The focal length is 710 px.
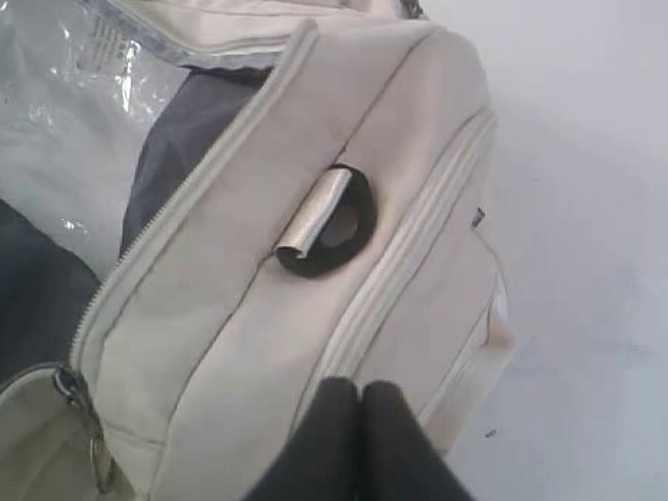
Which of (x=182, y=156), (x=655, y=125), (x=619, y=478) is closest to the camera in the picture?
(x=182, y=156)

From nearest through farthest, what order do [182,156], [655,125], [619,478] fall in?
[182,156] < [619,478] < [655,125]

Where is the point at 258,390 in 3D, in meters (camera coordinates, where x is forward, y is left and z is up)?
(0.229, 0.024, -0.045)

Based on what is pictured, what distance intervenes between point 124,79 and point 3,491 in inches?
10.41

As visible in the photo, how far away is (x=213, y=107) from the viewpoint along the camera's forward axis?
0.317 meters

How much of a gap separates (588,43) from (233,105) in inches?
14.99

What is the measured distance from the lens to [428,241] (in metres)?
0.275

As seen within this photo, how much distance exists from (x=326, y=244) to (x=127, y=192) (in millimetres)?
214

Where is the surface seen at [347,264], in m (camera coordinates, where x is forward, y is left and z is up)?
(0.251, -0.005, -0.005)

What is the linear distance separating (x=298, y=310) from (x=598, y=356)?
274 mm

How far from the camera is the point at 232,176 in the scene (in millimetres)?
254

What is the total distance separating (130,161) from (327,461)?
1.249 ft

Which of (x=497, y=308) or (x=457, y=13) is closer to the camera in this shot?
(x=497, y=308)

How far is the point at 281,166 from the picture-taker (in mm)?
265

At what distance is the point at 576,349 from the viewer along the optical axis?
445mm

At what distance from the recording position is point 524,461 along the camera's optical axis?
41.1 cm

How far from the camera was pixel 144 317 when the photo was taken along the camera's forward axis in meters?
0.227

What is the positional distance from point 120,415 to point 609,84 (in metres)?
0.470

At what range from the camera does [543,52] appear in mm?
572

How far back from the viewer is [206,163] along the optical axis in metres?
0.251

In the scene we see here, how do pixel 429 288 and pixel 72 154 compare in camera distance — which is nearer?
pixel 429 288

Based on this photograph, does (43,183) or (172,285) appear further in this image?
(43,183)

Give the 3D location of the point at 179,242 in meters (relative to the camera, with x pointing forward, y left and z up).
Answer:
(0.238, 0.051, 0.003)
